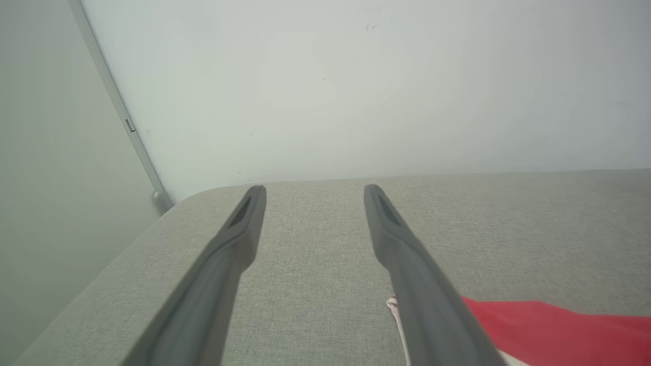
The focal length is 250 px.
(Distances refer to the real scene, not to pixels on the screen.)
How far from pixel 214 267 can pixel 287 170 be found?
631 millimetres

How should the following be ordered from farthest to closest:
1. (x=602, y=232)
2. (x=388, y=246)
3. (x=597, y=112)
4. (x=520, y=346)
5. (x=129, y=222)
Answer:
(x=129, y=222) → (x=597, y=112) → (x=602, y=232) → (x=520, y=346) → (x=388, y=246)

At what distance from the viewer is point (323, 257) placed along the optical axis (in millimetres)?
284

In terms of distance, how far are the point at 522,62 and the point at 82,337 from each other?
0.807m

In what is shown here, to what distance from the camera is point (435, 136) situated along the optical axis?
59.2cm

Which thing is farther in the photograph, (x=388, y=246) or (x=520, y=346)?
(x=520, y=346)

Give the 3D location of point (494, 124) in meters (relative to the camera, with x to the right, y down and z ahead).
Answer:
(0.382, -0.114, 0.561)

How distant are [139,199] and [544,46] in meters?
1.061

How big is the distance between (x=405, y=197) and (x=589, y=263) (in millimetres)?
208

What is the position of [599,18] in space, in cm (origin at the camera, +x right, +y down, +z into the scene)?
(52.4, -30.0, 44.1)

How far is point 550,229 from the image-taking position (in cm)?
27.9

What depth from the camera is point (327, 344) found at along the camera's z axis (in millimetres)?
200

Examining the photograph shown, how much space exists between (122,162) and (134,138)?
0.080 m

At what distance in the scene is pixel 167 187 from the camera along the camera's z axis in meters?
0.800

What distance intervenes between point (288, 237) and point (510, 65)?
55.8 centimetres

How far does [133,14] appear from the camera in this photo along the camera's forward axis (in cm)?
55.3

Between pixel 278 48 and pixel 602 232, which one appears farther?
pixel 278 48

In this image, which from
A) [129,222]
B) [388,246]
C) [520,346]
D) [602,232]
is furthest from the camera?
[129,222]

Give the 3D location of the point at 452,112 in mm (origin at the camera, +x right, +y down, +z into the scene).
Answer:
(286, -140, 562)

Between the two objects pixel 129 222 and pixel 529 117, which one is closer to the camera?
pixel 529 117

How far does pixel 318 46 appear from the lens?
0.539 m

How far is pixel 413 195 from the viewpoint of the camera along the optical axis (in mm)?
384

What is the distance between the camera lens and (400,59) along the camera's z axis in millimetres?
529
